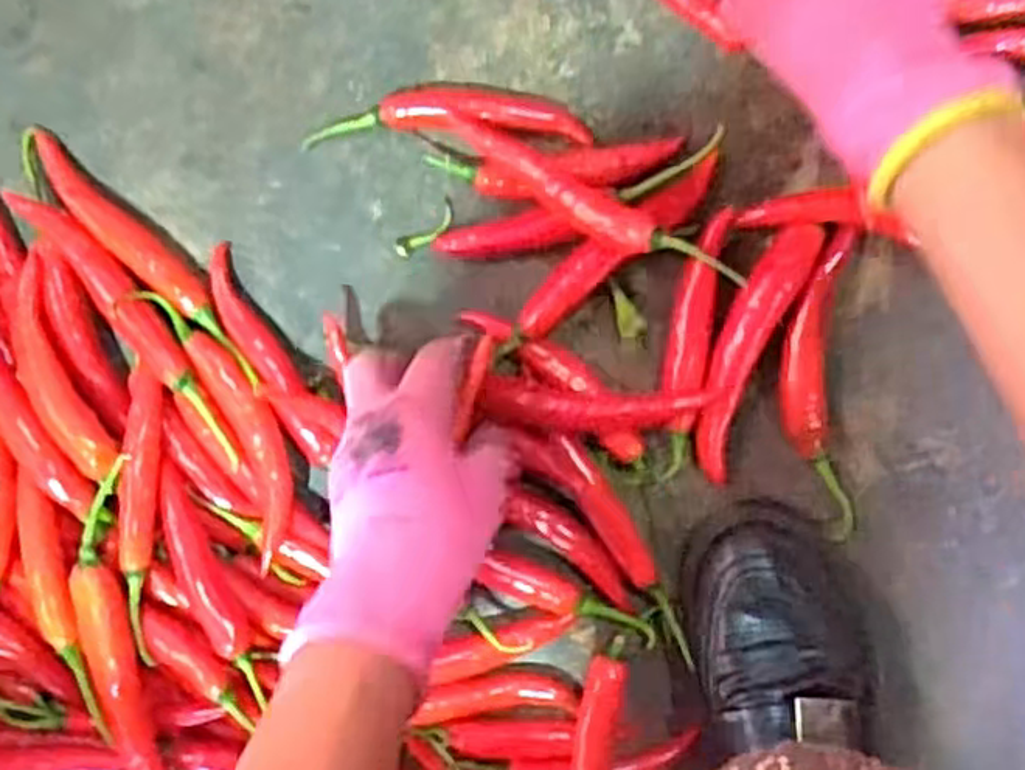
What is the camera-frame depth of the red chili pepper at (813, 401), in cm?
49.8
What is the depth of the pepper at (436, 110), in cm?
48.8
